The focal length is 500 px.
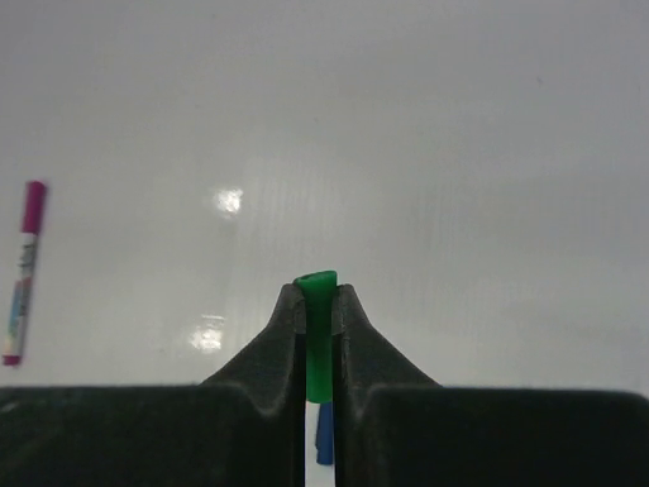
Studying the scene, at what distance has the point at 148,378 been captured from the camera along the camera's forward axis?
0.323 m

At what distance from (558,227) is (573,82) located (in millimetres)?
81

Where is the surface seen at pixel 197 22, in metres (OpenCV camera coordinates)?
(-0.095, -0.167, 0.372)

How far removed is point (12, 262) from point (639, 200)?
0.430m

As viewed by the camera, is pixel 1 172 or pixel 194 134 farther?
pixel 1 172

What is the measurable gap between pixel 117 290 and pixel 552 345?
27.9cm

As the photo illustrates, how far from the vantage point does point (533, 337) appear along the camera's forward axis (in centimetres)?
24.9

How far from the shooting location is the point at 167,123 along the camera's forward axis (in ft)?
1.189

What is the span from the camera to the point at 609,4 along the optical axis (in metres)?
0.268

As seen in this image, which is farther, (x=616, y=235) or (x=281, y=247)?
(x=281, y=247)

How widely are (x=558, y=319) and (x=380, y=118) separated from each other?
152 mm

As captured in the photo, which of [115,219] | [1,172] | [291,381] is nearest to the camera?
[291,381]

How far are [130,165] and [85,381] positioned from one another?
157 millimetres

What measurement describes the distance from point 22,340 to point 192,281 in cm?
15.3

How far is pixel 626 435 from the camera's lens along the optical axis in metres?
0.033

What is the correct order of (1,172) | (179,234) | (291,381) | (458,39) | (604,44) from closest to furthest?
(291,381)
(604,44)
(458,39)
(179,234)
(1,172)

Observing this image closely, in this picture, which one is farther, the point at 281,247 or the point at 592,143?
the point at 281,247

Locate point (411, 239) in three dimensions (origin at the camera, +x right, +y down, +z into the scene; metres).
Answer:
(0.049, -0.002, 0.281)

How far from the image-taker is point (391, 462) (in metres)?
0.033

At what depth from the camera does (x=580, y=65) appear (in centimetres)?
26.7

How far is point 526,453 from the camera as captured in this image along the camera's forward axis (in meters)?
0.032

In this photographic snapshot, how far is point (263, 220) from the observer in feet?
1.041

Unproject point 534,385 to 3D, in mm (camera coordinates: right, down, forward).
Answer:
(104, 70, 244)
